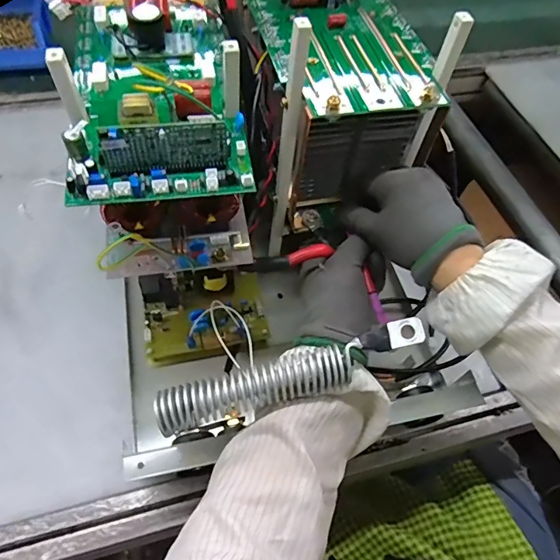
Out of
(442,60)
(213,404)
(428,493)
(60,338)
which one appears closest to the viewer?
(213,404)

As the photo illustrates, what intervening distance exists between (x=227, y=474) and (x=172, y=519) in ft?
0.461

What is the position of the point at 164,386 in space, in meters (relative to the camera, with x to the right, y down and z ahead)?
(-0.120, 0.111, 0.452)

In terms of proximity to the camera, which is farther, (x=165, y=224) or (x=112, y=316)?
(x=112, y=316)

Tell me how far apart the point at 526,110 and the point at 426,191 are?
577 mm

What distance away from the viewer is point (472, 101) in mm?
928

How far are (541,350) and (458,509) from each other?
335mm

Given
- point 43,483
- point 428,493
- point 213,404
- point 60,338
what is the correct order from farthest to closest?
point 428,493 → point 60,338 → point 43,483 → point 213,404

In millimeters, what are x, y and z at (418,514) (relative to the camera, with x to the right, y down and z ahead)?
(175, 297, 548)

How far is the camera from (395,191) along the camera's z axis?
38.1cm

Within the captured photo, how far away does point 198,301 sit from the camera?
479 millimetres

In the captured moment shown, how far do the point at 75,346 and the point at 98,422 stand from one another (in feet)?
0.313

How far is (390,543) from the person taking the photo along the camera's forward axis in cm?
53.4

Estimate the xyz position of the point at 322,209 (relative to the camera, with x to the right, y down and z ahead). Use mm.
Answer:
(44, -74, 465)

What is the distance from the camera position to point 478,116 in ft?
3.015

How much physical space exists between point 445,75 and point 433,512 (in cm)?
49.2

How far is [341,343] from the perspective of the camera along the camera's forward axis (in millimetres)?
355

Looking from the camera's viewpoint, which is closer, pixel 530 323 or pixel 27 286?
pixel 530 323

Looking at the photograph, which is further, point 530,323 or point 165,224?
point 165,224

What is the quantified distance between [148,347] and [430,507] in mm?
402

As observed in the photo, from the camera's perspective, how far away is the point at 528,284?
319 millimetres

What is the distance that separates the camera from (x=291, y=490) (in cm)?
29.4

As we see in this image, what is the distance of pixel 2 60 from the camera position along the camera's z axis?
2.369 feet
